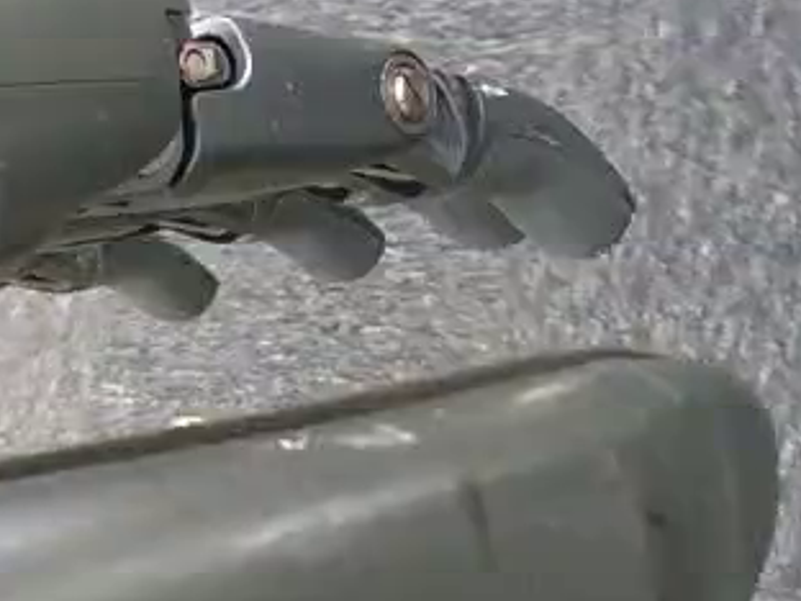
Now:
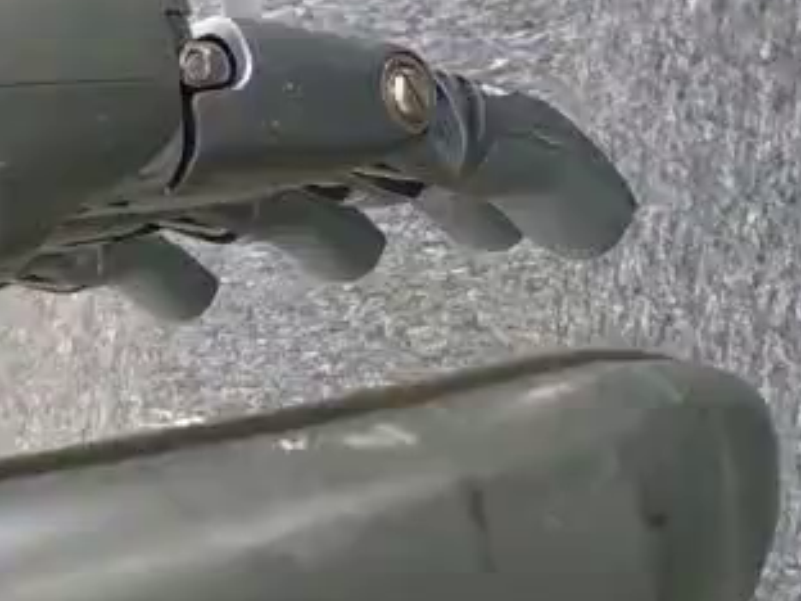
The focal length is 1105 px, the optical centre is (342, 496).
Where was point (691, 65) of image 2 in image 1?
[658, 93]
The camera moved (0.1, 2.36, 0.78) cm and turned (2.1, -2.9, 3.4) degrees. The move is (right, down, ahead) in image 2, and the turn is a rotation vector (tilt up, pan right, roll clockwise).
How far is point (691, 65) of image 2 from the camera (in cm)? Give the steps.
Match in image 1: (658, 93)
Lens distortion: small
With the camera's turn undone = (658, 93) rotated by (-2.1, 2.9, -3.4) degrees = (691, 113)
Parallax in y = 113 - 65 = 48 px
Pixels from centre = 113 - 496 = -383 px
Depth = (focal length * move down - pixels from centre * move ahead) / parallax = (1105 * 2.36 - (-383) * 0.78) / 48 = (2607.8 - (-298.74)) / 48 = 2906.54 / 48 = 60.6 cm
